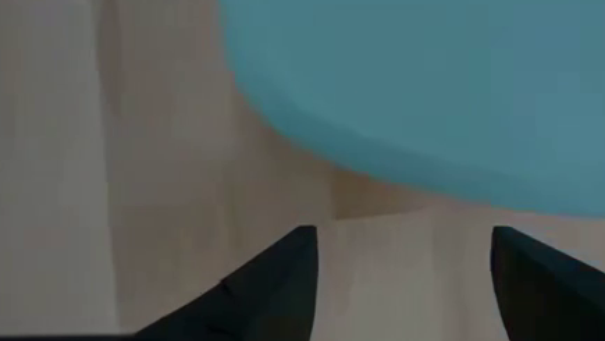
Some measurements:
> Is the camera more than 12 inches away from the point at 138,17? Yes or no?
No
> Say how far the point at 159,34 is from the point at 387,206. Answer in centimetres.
Approximately 11.5 centimetres.
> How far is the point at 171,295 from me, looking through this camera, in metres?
It's about 0.183 metres away.
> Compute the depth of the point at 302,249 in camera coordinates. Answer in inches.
3.5 inches, roughly.
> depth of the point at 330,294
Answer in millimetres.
Around 189 millimetres.
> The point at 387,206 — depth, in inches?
Looks like 7.6 inches.
